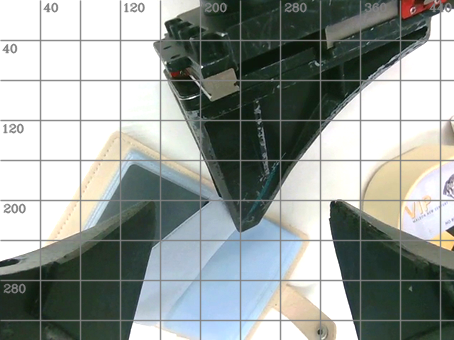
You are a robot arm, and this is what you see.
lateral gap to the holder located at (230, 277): left by 8 millimeters
